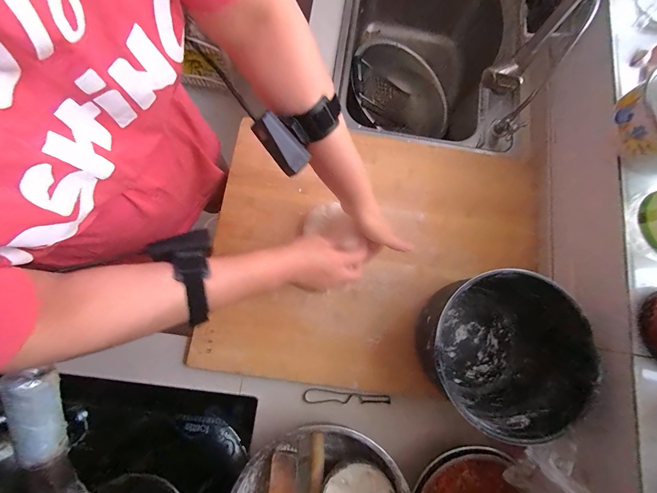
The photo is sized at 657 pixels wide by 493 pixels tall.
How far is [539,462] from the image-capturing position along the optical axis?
0.37m

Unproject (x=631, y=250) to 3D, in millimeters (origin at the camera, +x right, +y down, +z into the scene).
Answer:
(454, 5, 425)

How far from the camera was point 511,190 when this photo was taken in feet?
1.97

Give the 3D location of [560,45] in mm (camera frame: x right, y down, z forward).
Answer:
(499, -433, 610)

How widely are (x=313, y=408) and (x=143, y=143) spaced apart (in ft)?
1.60

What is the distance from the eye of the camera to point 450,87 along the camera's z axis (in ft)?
3.23

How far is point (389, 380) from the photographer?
513mm

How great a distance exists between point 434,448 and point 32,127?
2.101ft

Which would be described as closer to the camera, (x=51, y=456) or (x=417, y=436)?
(x=51, y=456)

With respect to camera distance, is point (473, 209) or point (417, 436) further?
point (473, 209)

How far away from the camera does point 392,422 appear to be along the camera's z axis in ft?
1.67

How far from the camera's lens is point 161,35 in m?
0.24

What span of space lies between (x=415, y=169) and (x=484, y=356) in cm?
39.3

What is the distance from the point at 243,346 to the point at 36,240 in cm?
35.6

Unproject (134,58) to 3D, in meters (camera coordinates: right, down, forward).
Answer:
(-0.154, -0.149, 0.225)

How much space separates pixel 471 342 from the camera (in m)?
0.54

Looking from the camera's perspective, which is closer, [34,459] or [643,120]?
[34,459]

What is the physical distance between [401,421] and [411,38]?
1129mm

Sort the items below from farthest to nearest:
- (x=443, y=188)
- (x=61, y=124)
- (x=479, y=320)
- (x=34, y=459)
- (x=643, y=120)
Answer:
(x=443, y=188) → (x=479, y=320) → (x=643, y=120) → (x=34, y=459) → (x=61, y=124)

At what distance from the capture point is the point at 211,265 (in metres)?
0.33

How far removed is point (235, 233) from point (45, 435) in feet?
1.17

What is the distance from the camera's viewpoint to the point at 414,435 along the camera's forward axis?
49.4cm

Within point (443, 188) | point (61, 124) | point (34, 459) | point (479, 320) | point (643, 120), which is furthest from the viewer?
point (443, 188)
